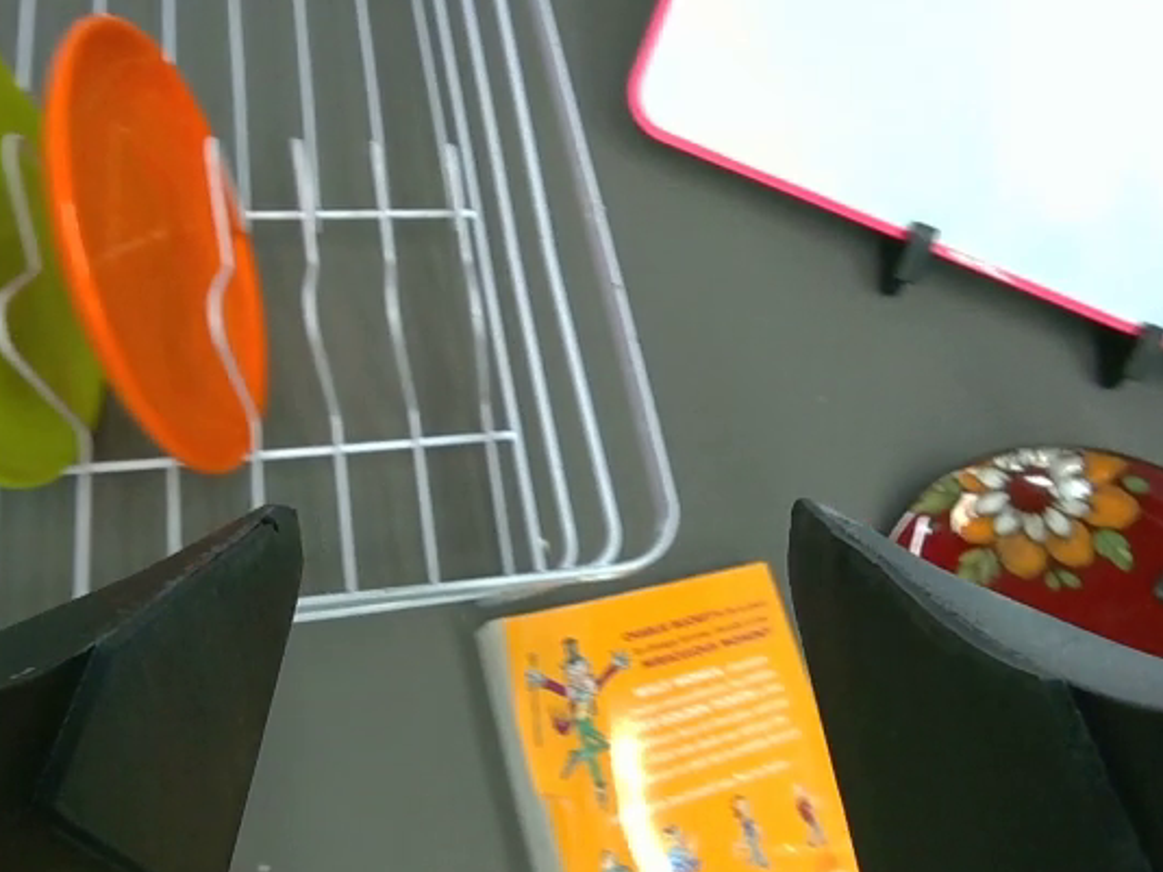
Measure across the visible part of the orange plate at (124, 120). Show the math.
Actual span: about 13.3 cm
Edge pixels: (110, 16), (167, 451)
Span in pixels = sqrt((167 - 110)^2 + (451 - 16)^2) = 439 px
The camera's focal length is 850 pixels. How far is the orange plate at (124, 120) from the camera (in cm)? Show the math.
Distance from the camera = focal length * actual span / span in pixels = 850 * 13.3 / 439 = 25.8 cm
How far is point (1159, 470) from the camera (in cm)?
37.3
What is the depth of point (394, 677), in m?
0.32
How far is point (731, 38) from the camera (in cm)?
43.4
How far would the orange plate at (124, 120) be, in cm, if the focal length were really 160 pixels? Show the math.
Distance from the camera = focal length * actual span / span in pixels = 160 * 13.3 / 439 = 4.8 cm
